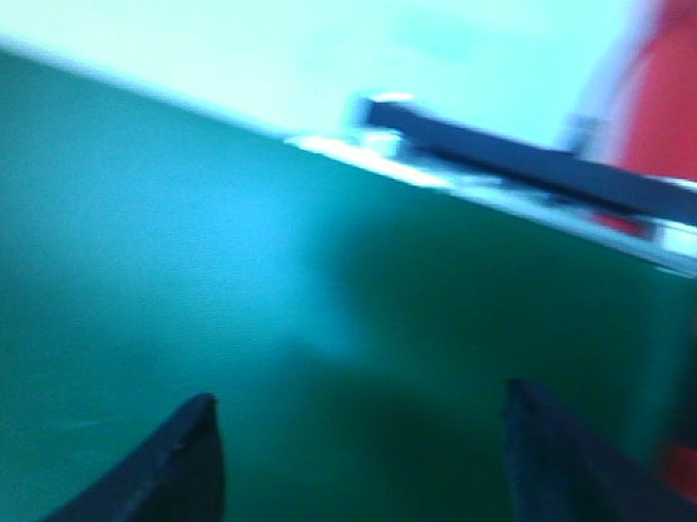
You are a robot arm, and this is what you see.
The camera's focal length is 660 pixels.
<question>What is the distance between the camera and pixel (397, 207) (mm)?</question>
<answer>190</answer>
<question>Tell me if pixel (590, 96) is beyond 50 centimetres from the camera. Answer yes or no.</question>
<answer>No</answer>
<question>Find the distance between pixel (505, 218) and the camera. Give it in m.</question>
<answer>0.189</answer>
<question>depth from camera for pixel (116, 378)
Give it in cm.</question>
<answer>19.3</answer>
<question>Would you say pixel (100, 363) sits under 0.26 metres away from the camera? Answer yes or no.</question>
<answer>Yes</answer>
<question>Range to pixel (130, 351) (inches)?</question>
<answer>7.6</answer>
